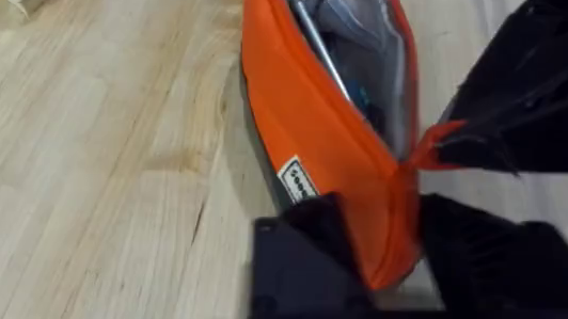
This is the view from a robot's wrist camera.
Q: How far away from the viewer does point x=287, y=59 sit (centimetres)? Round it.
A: about 21 centimetres
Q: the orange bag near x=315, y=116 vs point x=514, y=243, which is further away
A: the orange bag near x=315, y=116
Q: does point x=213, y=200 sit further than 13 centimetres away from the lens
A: yes
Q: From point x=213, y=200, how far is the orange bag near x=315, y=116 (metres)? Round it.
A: about 0.10 metres
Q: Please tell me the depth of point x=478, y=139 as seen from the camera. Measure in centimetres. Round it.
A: about 12 centimetres
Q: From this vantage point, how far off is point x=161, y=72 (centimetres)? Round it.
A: about 31 centimetres
